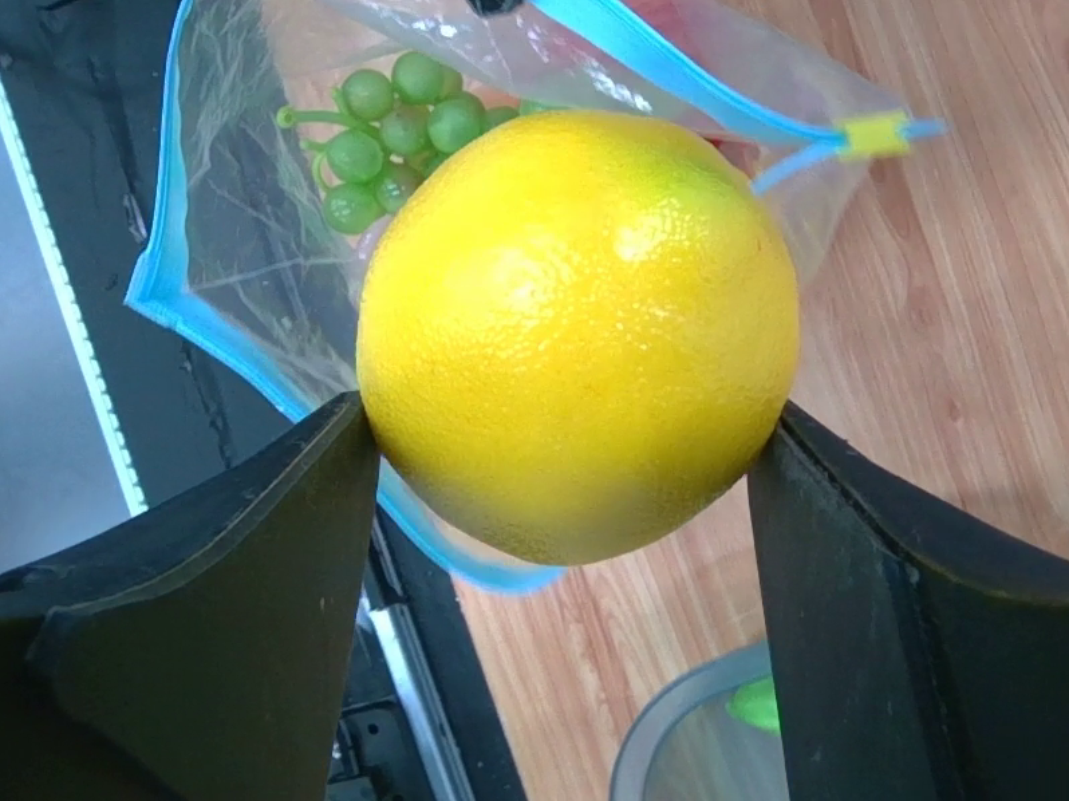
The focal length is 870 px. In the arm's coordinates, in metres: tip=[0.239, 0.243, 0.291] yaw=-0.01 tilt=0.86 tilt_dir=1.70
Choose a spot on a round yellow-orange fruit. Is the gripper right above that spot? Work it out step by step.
Round yellow-orange fruit: pixel (580, 328)
Where the gripper would land: (553, 415)
Gap right in the picture ≈ 0.011 m
Gap up in the picture ≈ 0.017 m
Picture right, in the arm's axes = (cos(yaw), sin(yaw)) = (cos(-0.01), sin(-0.01)) = (1.000, -0.010)
Picture up, in the arm's axes = (-sin(yaw), cos(yaw)) = (0.010, 1.000)
Move = gap right · picture right + gap up · picture up = 0.011 · (1.000, -0.010) + 0.017 · (0.010, 1.000) = (0.011, 0.017) m
New position = tip + move = (0.239, 0.243) + (0.011, 0.017) = (0.250, 0.260) m
Distance to move = √(0.011² + 0.017²) = 0.02025 m
Lined up (within 0.02 m)? 0.02025 ≥ 0.02, so no
